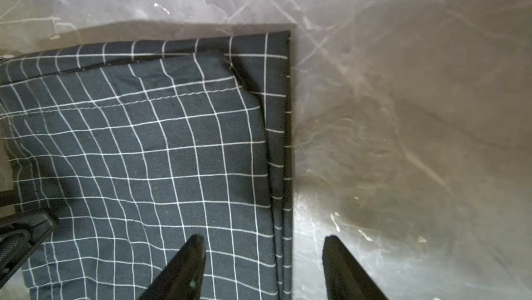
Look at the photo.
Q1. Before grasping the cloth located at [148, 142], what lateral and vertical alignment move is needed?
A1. 6.9 centimetres left and 2.2 centimetres up

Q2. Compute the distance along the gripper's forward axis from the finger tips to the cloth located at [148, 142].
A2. 4.8 centimetres

